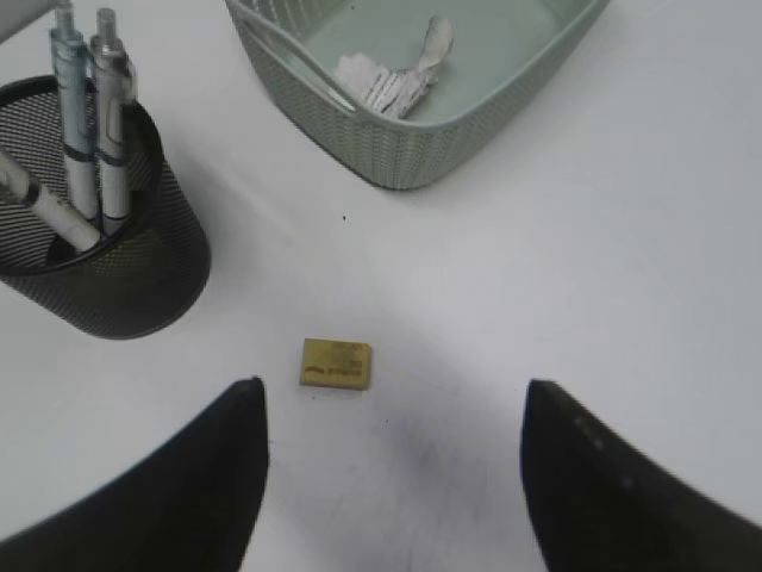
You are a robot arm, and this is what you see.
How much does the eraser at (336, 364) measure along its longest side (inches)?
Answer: About 1.3 in.
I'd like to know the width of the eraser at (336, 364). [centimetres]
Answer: I'd estimate 2.2 cm.
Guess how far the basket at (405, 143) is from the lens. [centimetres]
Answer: That's 25.5 cm.
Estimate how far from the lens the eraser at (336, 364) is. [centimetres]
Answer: I'd estimate 28.4 cm.
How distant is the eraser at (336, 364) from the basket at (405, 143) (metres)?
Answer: They're about 0.110 m apart.
